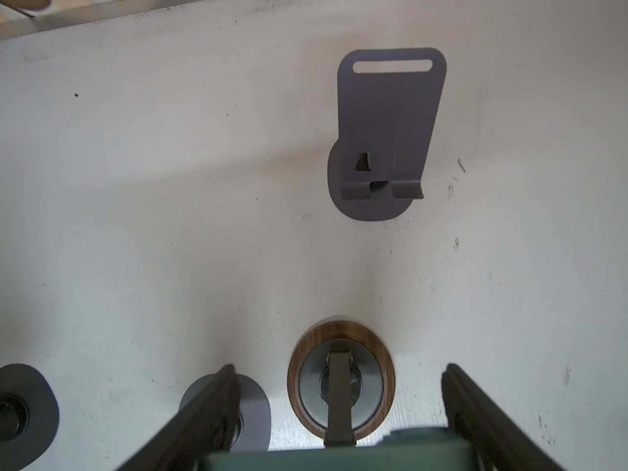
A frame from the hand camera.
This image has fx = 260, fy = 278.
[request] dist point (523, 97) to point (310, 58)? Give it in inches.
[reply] Approx. 8.0 in.
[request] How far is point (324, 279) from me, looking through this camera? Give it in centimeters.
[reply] Approx. 23.8 cm.
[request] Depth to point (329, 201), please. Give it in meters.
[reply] Approx. 0.241 m.
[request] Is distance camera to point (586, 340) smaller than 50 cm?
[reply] Yep.
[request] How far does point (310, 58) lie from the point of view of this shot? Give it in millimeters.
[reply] Approx. 251 mm.
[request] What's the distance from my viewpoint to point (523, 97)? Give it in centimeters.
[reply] Approx. 22.8 cm.
